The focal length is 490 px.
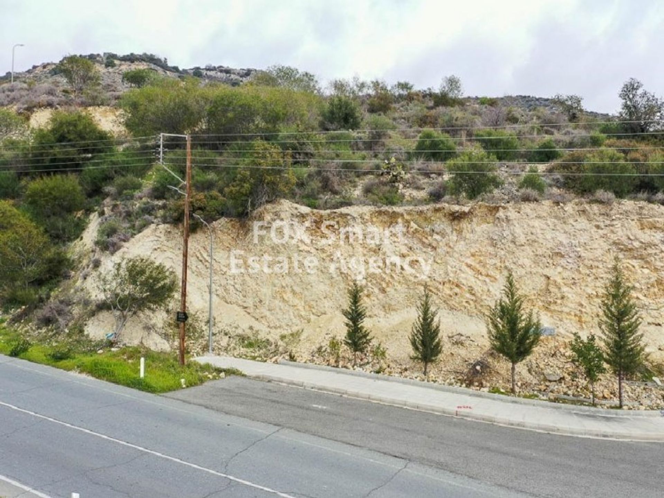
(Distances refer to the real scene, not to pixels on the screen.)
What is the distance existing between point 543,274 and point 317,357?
10.1 m

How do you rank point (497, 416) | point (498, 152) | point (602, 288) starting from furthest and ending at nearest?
1. point (498, 152)
2. point (602, 288)
3. point (497, 416)

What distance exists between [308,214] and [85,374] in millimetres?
12371

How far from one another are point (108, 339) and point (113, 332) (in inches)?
23.8

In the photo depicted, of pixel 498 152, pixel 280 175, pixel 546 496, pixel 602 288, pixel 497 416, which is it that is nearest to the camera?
pixel 546 496

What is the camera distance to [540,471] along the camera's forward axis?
33.9 ft

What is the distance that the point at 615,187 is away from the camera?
868 inches

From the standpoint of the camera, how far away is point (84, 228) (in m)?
31.7

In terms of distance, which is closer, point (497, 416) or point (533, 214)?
point (497, 416)

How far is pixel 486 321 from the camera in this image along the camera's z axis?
1966 cm

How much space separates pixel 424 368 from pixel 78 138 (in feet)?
107

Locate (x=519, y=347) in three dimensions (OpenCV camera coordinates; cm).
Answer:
(648, 341, 1697)

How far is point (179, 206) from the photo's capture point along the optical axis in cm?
2675

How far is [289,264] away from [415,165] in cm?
1046

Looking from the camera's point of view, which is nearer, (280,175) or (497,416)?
(497,416)

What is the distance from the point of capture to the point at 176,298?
80.9 feet

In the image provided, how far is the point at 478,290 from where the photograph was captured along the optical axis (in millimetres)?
20844

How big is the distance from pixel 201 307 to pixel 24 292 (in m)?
9.84

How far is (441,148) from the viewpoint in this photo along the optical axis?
31625mm

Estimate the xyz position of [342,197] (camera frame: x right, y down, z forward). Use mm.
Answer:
(589, -2785, 26516)

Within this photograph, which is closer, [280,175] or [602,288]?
[602,288]

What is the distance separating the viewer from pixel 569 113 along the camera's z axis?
4459 centimetres

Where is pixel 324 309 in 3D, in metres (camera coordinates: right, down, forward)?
(-0.33, 2.85, 23.00)
